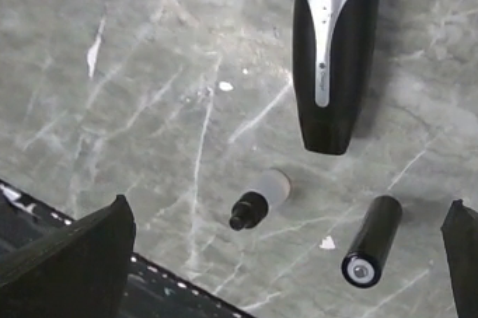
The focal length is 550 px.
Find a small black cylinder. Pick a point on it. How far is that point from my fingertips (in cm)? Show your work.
Where the fingertips would meet: at (286, 217), depth: about 14.9 cm
Small black cylinder: at (366, 259), depth: about 24.0 cm
Ahead = object depth - fingertip depth = 24.0 - 14.9 = 9.1 cm
Right of the fingertips: about 3.2 cm
Down from the fingertips: about 3.0 cm
Distance = sqrt(ahead^2 + right^2 + down^2) = sqrt(9.1^2 + 3.2^2 + 3.0^2) = 10.1 cm
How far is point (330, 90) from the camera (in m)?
0.254
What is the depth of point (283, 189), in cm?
30.8
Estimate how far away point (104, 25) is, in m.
0.321
